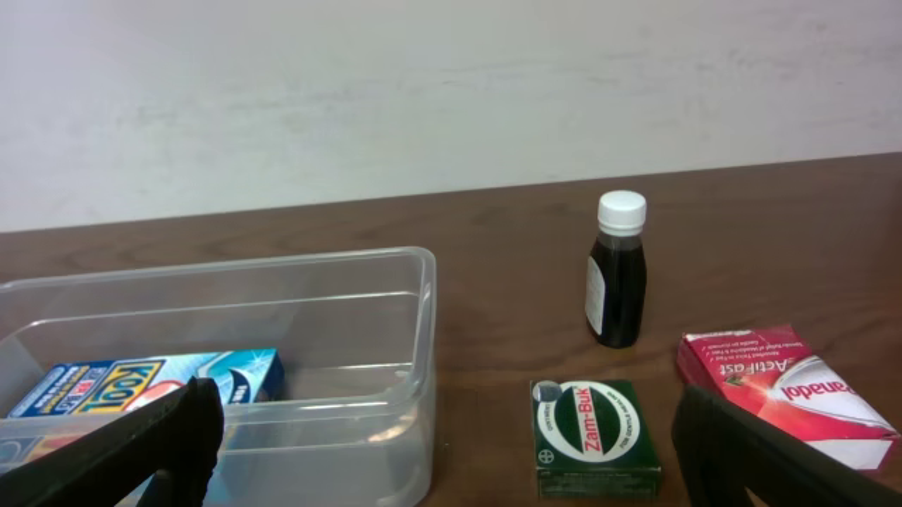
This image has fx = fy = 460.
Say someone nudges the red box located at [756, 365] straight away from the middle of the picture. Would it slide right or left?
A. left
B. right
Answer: B. right
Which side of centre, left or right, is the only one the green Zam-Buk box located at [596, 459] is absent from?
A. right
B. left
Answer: B. left
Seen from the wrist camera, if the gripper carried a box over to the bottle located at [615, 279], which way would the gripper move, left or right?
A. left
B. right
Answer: B. right
